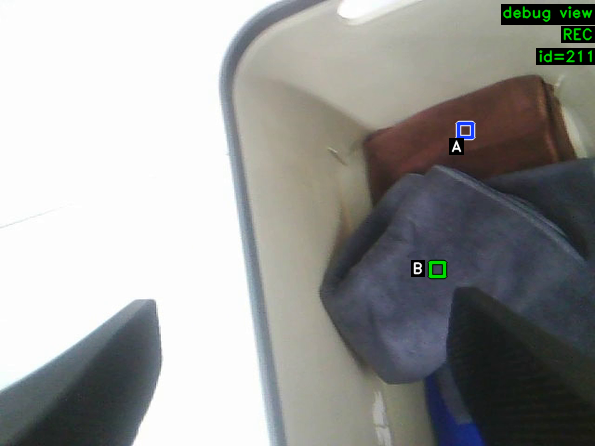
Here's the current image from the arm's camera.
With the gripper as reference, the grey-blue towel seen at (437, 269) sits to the right.
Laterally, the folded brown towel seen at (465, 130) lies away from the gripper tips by 15 centimeters to the right.
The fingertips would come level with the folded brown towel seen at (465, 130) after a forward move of 30 centimeters.
